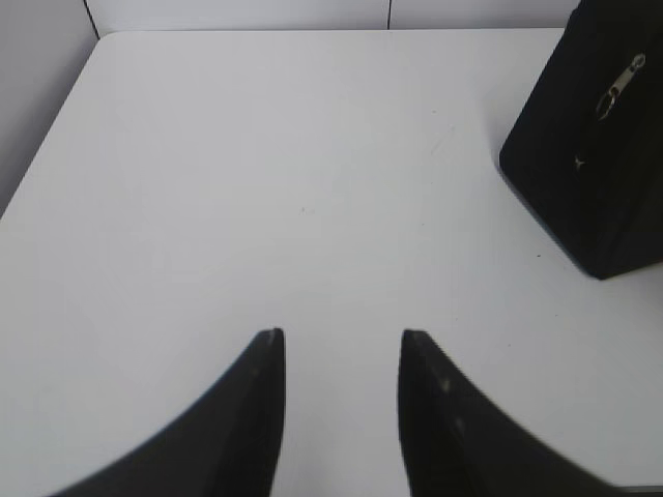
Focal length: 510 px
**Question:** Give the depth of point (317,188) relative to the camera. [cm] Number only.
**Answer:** 46.3

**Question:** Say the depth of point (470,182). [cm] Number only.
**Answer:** 47.0

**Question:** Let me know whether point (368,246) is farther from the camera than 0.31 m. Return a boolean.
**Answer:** true

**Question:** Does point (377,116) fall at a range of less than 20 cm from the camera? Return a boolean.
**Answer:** false

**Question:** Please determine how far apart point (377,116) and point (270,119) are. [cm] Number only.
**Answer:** 11.3

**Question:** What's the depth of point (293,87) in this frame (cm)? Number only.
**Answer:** 57.7

